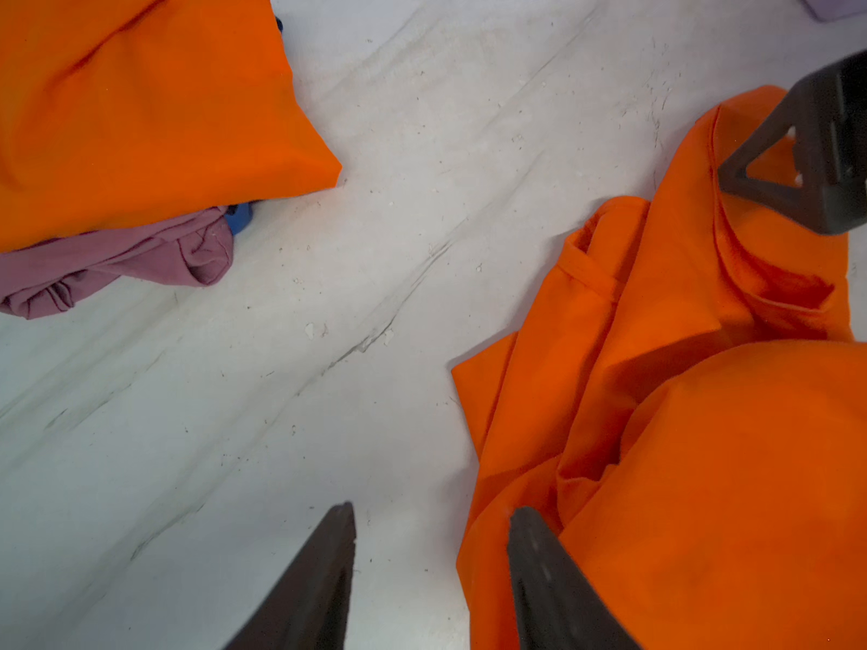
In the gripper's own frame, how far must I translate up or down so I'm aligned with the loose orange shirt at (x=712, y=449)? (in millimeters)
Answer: Down 24 millimeters.
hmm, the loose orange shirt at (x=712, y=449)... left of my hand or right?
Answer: Right.
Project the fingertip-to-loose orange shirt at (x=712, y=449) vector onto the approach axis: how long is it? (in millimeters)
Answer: Approximately 49 millimeters.
